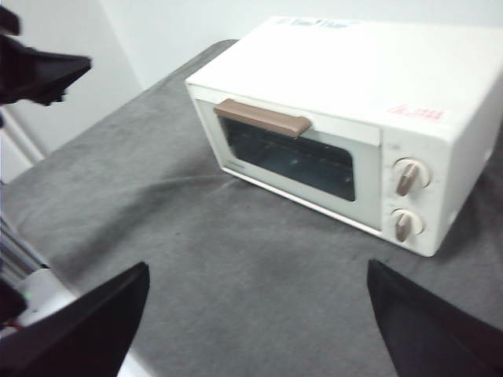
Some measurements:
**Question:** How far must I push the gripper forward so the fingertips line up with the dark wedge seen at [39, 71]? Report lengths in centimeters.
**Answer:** 31.5 centimetres

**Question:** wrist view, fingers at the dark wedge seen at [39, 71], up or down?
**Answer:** Up

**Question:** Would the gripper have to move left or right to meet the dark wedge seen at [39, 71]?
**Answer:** Left

